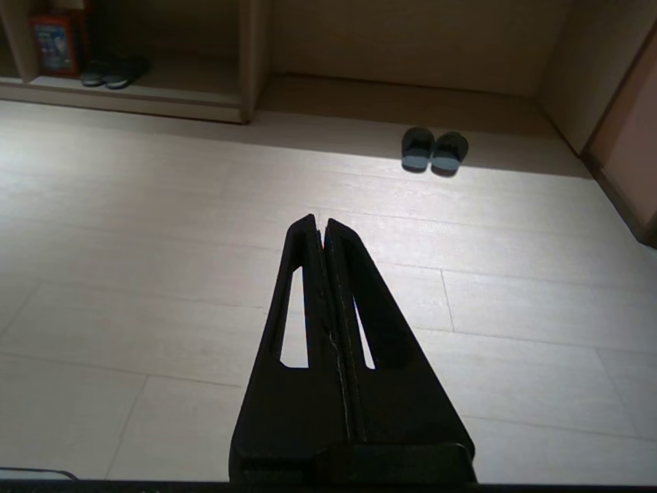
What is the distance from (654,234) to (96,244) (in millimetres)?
1466

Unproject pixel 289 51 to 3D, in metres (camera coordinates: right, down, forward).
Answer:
(-0.173, -0.849, 1.907)

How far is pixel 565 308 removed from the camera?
106.8cm

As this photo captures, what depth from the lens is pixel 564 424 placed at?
0.841m

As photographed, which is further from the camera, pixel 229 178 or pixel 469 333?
pixel 229 178

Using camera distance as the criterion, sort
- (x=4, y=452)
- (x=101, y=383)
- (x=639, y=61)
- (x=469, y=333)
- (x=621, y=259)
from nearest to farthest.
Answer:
(x=4, y=452), (x=101, y=383), (x=469, y=333), (x=621, y=259), (x=639, y=61)

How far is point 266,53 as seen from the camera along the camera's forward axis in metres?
1.740

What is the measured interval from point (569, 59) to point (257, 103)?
1194mm

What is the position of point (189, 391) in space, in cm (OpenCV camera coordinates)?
(-25.6, 26.5, 78.5)

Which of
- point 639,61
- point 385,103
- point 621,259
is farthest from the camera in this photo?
point 385,103

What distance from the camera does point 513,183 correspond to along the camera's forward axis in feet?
4.779

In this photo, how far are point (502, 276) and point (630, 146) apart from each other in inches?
26.04

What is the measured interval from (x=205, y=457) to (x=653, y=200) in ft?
4.353

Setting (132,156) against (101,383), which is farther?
(132,156)

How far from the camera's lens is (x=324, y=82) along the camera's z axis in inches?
75.36

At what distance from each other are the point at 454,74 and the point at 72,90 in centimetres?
153.2

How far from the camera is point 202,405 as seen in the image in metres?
0.768

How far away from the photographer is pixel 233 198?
1.241 m

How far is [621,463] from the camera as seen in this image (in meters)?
0.801

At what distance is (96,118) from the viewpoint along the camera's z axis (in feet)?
4.898

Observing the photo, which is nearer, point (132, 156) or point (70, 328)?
point (70, 328)

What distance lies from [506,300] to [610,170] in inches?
28.70

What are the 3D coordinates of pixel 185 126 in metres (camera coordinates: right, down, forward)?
(-0.508, -0.425, 1.513)
